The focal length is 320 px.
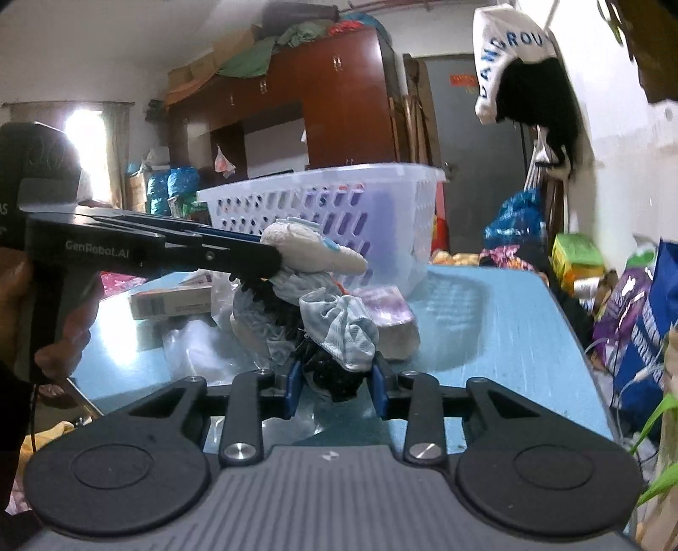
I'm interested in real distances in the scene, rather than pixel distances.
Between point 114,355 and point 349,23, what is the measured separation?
302.7 centimetres

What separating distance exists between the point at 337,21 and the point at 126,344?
130.80 inches

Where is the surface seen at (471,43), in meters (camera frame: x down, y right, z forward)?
(-2.300, 1.298, 2.150)

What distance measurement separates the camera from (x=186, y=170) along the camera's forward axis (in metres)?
2.979

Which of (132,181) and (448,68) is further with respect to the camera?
(132,181)

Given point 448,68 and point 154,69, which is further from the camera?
point 154,69

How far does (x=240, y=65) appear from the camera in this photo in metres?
2.548

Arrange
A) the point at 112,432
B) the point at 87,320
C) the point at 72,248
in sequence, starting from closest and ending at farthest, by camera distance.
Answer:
the point at 112,432 < the point at 72,248 < the point at 87,320

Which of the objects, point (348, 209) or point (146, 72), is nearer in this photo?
point (348, 209)

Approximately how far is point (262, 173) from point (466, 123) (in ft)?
7.364

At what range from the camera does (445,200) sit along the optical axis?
2565mm

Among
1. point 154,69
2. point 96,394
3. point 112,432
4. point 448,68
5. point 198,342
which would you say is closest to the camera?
point 112,432

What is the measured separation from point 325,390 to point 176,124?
13.370 feet

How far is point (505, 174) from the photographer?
2.307m

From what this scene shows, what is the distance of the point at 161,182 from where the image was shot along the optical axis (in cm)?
300.6

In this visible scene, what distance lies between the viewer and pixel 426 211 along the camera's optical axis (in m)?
0.321

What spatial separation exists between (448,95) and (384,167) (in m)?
2.709

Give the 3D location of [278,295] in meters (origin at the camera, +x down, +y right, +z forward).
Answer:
(0.005, -0.028, 0.157)

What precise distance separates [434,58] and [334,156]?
4.693 ft

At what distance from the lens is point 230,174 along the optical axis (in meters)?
3.225

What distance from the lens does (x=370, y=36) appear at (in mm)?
2065

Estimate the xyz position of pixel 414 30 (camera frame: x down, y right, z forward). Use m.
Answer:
(-2.533, 0.788, 2.328)

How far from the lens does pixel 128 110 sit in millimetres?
2927
